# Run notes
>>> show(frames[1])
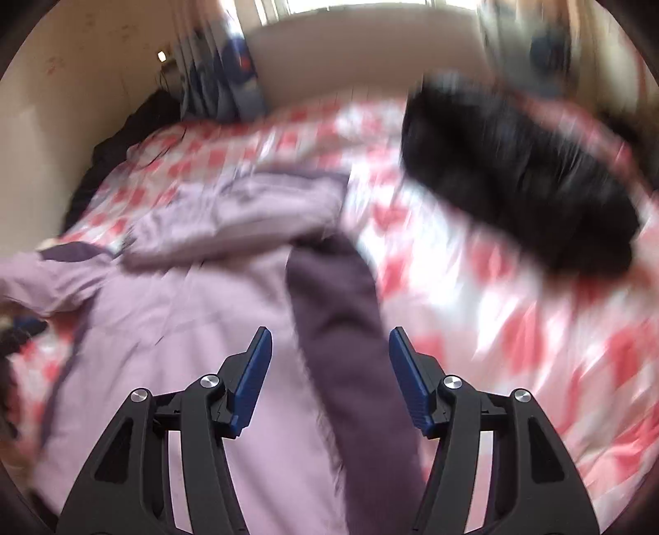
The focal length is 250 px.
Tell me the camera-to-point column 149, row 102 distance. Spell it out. seventy centimetres
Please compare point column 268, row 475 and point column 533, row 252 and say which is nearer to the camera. point column 268, row 475
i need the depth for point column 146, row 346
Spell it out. twenty-five centimetres
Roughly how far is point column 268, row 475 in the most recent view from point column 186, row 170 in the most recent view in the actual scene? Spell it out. seventy-six centimetres
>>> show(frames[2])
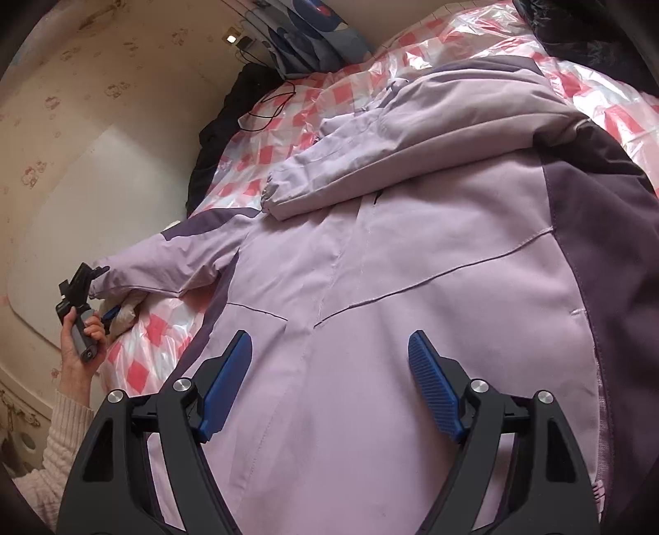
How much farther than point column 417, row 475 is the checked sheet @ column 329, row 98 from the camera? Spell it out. forty-nine centimetres
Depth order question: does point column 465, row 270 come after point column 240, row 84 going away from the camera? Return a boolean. false
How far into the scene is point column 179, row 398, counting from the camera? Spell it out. six centimetres
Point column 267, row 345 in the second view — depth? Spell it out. twenty-two centimetres
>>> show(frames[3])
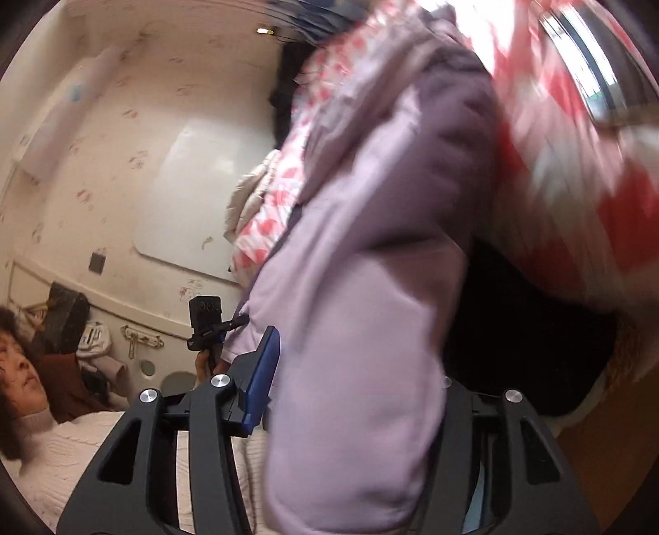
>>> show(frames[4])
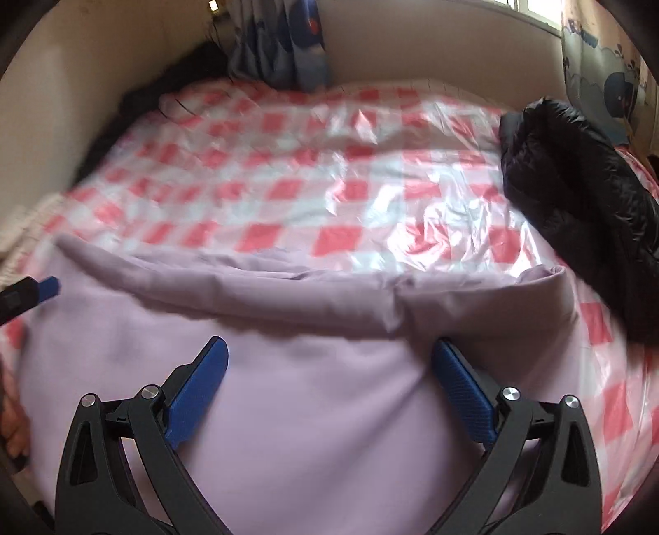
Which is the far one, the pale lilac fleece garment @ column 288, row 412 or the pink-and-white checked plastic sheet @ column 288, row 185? the pink-and-white checked plastic sheet
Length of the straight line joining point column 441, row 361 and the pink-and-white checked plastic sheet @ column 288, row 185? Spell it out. thirty-nine centimetres
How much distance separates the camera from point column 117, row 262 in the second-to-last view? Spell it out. ninety-four centimetres
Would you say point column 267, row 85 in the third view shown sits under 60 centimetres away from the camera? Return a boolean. false
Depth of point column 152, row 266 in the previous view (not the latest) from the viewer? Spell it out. one hundred two centimetres
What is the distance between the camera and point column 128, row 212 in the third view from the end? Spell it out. seventy-two centimetres
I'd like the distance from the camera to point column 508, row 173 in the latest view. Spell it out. thirty-two centimetres
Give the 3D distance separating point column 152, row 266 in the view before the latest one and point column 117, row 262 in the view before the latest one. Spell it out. twenty-one centimetres
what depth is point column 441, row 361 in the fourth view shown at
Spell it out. ten centimetres
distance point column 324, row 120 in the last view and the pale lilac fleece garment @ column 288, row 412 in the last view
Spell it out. fifty-eight centimetres
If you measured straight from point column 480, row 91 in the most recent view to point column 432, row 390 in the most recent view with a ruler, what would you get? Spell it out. ninety-six centimetres
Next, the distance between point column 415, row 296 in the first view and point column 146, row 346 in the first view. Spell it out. thirty-two centimetres
